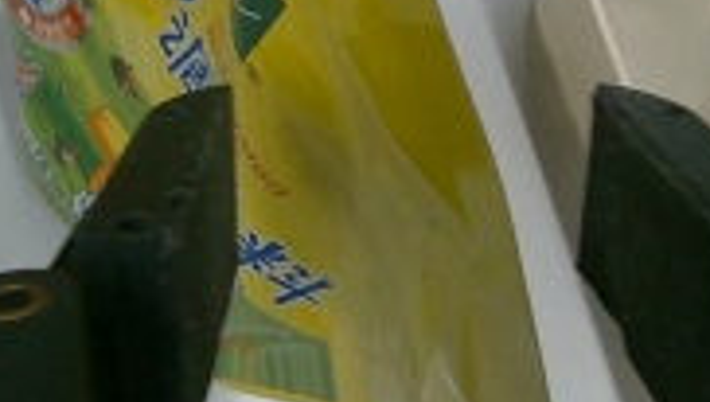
Which is the closer of the two, the spot at (x=524, y=95) or the spot at (x=657, y=294)?

The spot at (x=657, y=294)

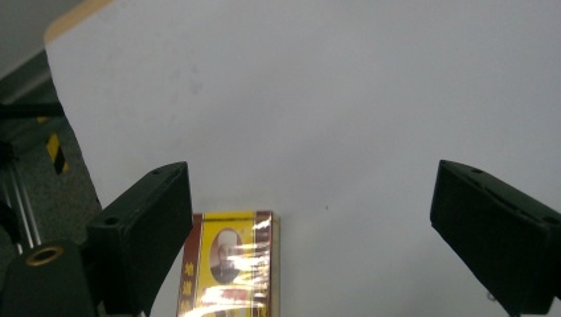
Which is the closer of the two, the spot at (x=27, y=79) or the box at (x=228, y=263)?

The box at (x=228, y=263)

